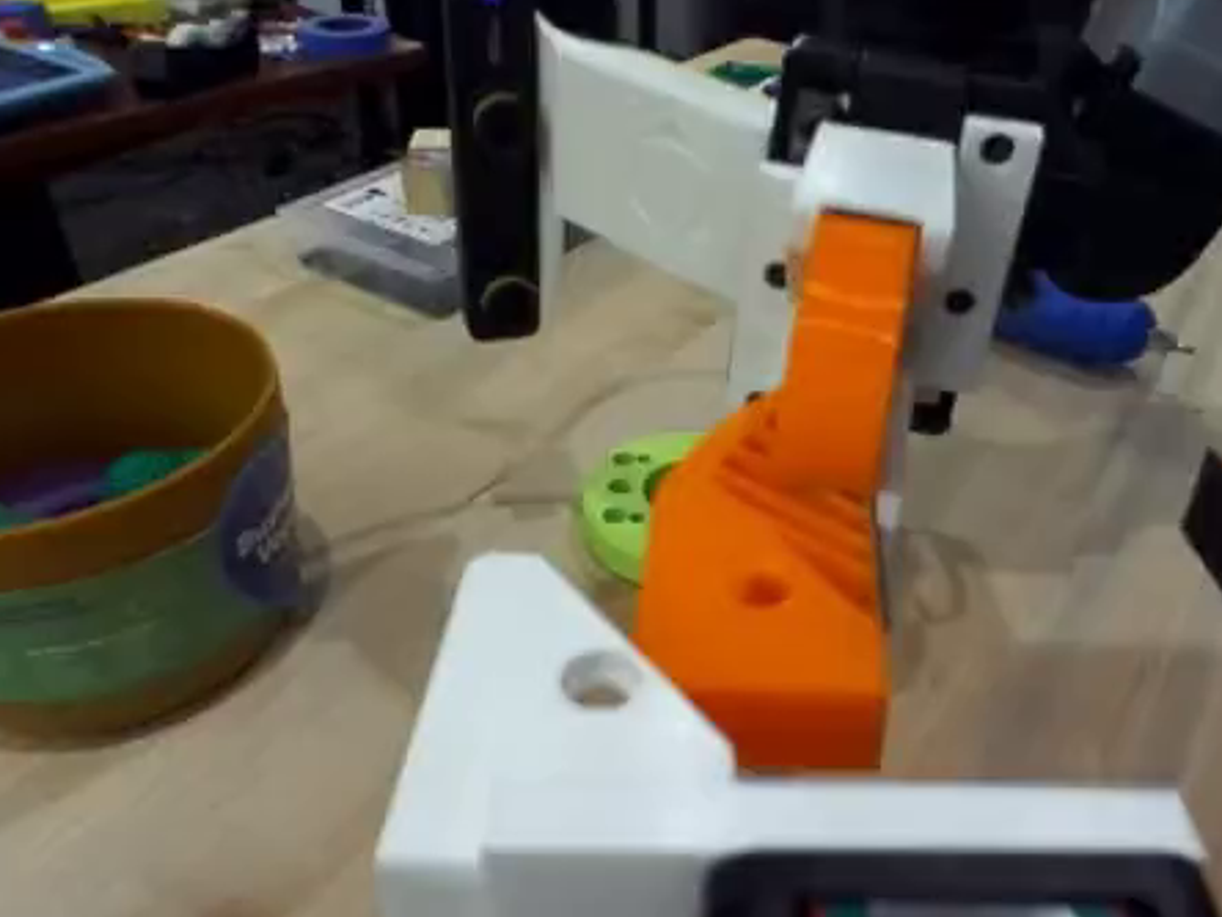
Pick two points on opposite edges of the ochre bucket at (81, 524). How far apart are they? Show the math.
Actual span ≈ 15.5 cm
Opposite edges: (47, 302), (100, 734)
Span in pixels = sqrt((100 - 47)^2 + (734 - 302)^2) = 435 px
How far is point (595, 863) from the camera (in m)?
0.07
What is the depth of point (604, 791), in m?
0.07
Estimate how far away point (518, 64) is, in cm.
22.5
